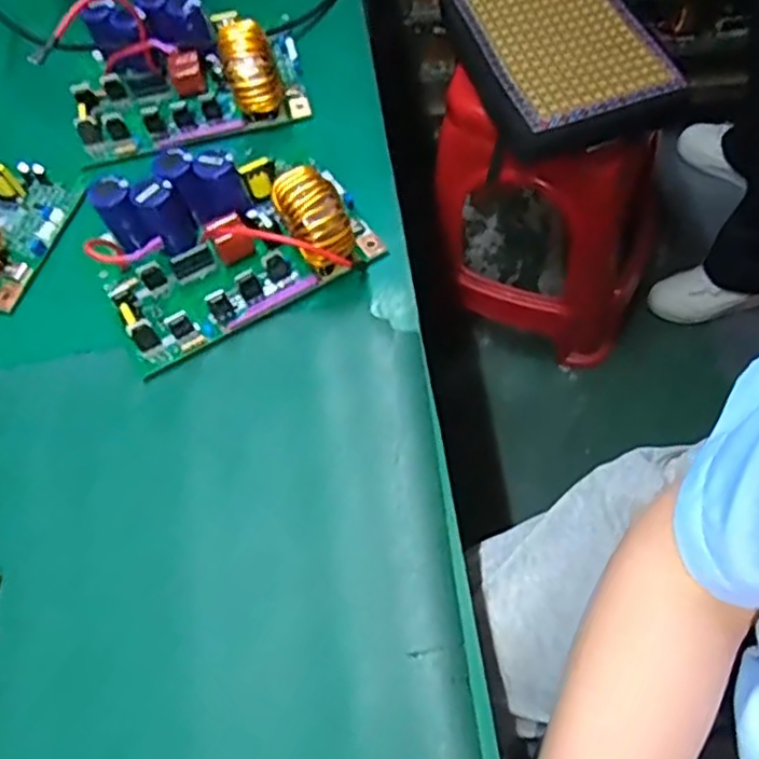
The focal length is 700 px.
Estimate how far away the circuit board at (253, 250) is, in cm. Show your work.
Endpoints: (107, 296), (334, 178)
Real size ≈ 18.4 cm
Size in the image = sqrt((334 - 107)^2 + (296 - 178)^2) = 256 px
Distance = focal length * real size / size in the image = 700 * 18.4 / 256 = 50.3 cm
